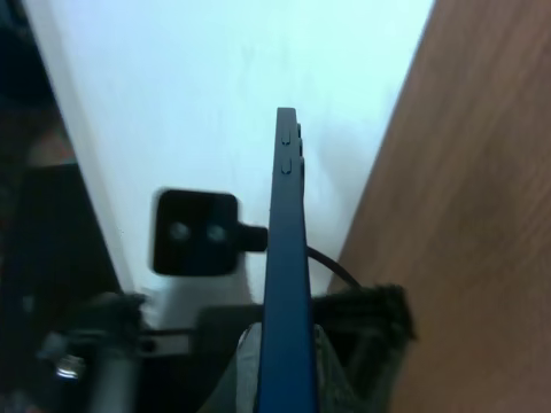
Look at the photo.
Q: Which is farther from the spot the photo was taken from, the spot at [386, 17] or the spot at [157, 265]?
A: The spot at [386, 17].
Q: What's the length of the vector from the spot at [386, 17] to the spot at [157, 265], in cm? Roughly is fine.
A: 36 centimetres.
Q: Estimate the depth separation of the spot at [21, 270] relative to the spot at [214, 258]. I need it in cm. Roughly is fine.
A: 86 centimetres.
